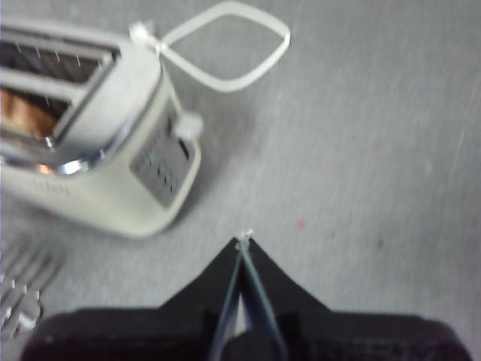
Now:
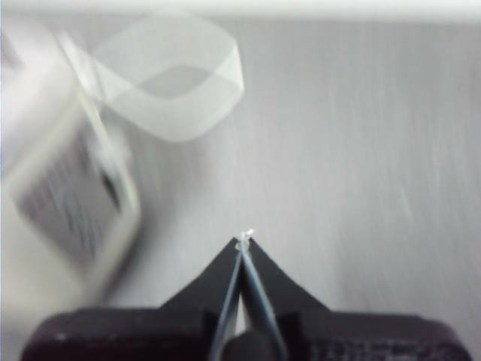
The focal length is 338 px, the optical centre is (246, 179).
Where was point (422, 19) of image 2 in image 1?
out of view
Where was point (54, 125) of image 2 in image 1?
[150, 105]
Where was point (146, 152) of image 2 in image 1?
[203, 104]
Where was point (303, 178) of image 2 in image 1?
[337, 135]
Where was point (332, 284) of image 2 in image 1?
[352, 226]
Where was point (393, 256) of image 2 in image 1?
[406, 207]
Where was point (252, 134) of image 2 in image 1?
[295, 90]
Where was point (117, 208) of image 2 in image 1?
[187, 160]
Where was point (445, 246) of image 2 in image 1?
[453, 202]
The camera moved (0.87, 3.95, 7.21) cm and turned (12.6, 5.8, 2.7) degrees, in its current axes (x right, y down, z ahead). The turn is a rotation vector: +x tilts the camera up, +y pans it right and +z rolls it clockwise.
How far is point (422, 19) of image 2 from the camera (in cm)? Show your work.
Match in image 1: out of view, so can't triangulate
Depth ≈ 58.2 cm
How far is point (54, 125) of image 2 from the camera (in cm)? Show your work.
Match in image 1: (150, 105)
Lens distortion: small
Without the rotation = (150, 105) rotated by (-12.6, -5.8, -2.7) degrees = (113, 185)
Parallax in y = 185 - 125 = 60 px
Pixels from centre = 185 - 179 = 6 px
Depth = (focal length · move down - pixels from centre · move ahead) / parallax = (338 · 3.95 - 6 · 7.21) / 60 = (1335.1 - 43.26) / 60 = 1291.84 / 60 = 21.5 cm
